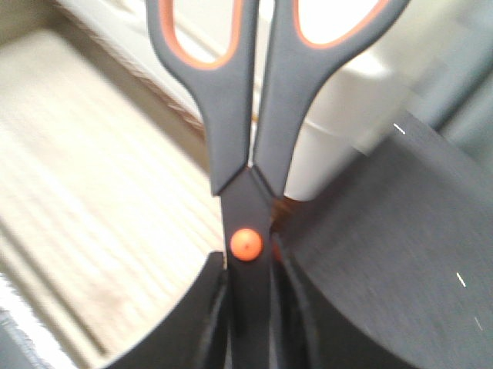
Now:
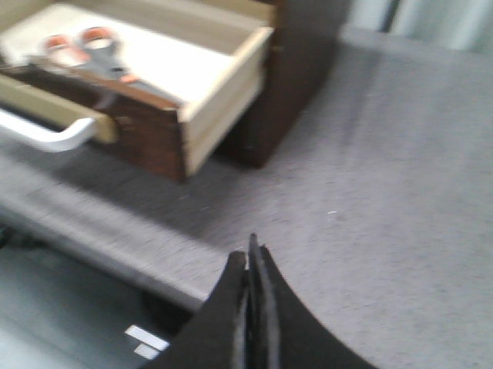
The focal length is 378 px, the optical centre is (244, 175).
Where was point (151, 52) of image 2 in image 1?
[146, 155]
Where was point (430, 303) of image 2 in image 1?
out of view
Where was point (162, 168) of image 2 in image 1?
out of view
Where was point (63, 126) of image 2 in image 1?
out of view
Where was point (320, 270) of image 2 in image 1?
out of view
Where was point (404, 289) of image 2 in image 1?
out of view
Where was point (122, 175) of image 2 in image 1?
hidden
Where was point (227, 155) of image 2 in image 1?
hidden
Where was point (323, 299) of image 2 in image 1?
out of view
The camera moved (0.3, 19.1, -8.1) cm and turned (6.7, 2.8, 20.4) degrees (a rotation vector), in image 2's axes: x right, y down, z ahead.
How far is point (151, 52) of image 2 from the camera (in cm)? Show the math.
In image 1: (146, 155)
Lens distortion: small
With the camera's turn undone = (146, 155) rotated by (-6.7, -2.8, -20.4) degrees = (133, 238)
Disparity in y = 238 - 52 = 186 px
Pixels from centre = 238 - 175 = 63 px
Depth = (focal length · move down - pixels from centre · move ahead) / disparity = (378 · 19.1 - 63 · (-8.1)) / 186 = (7219.8 - (-510.3)) / 186 = 7730.1 / 186 = 41.6 cm
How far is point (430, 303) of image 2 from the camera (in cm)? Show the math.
In image 1: out of view, so can't triangulate
Depth ≈ 35.5 cm
